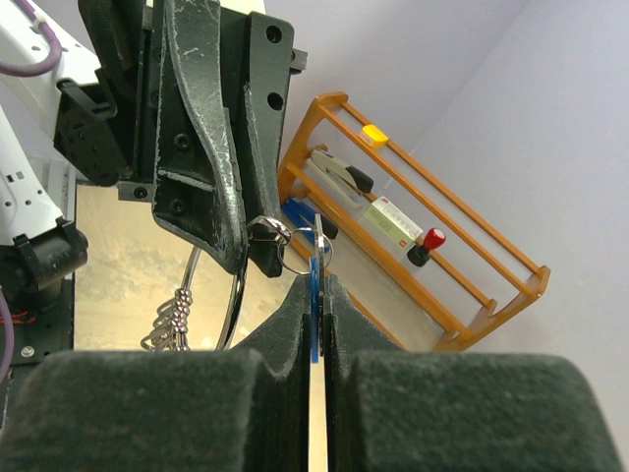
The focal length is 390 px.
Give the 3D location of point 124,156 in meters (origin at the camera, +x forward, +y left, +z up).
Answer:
(0.267, 0.137, 0.059)

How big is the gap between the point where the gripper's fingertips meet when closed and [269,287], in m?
0.605

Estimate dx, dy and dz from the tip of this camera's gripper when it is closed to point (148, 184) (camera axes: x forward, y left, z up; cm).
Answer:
(3.8, 8.3, 4.4)

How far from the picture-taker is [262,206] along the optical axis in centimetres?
14.0

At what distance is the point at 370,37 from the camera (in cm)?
71.4

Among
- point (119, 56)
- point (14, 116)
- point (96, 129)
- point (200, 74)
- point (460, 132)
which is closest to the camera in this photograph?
point (200, 74)

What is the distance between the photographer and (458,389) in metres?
0.032

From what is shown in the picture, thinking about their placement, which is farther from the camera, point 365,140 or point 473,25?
point 473,25

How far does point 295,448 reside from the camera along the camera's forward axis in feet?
0.207

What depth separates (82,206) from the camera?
0.670 m

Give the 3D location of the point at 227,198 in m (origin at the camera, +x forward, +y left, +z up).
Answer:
(0.134, 0.033, 0.015)

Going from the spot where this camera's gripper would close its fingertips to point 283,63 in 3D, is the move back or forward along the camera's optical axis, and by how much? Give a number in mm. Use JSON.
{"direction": "forward", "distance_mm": 26}

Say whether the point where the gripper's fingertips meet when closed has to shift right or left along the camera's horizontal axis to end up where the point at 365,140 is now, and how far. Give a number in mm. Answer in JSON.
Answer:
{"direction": "right", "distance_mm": 77}

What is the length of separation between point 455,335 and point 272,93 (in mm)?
707

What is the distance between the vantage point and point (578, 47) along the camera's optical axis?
70.6 cm

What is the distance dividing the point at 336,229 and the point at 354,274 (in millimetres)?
116

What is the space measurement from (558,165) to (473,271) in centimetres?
26.9

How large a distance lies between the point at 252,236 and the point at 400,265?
61.5 cm

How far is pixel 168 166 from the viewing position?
17.3 centimetres

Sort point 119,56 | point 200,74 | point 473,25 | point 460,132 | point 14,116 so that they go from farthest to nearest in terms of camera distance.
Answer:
point 460,132 > point 473,25 > point 14,116 > point 119,56 > point 200,74

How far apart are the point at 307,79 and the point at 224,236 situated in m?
0.676

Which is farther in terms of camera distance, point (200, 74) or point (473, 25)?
point (473, 25)

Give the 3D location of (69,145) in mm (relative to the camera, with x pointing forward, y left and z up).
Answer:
(284, 187, 71)

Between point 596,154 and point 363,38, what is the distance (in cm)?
46.6

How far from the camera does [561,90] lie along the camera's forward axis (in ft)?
2.383

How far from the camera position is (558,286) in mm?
710

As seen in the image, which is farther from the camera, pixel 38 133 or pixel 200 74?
pixel 38 133
